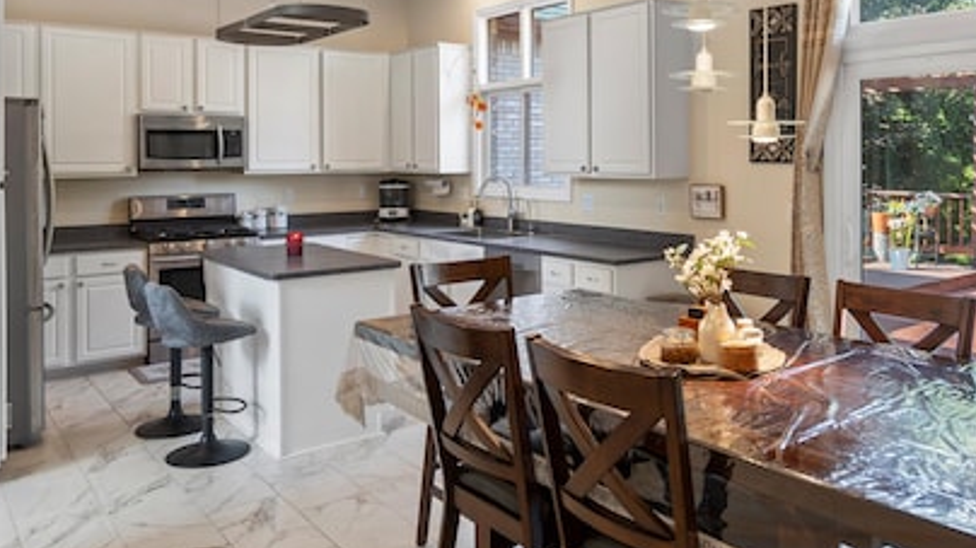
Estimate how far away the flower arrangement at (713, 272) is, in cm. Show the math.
Edge pixels: (669, 269), (752, 242)
True span ≈ 24.3 cm
Apparent span = √((752 − 669)² + (269 − 242)²) = 87 px
Focal length ≈ 820 px
Distance = focal length × true span ÷ apparent span = 820 × 24.3 ÷ 87 = 229.0 cm
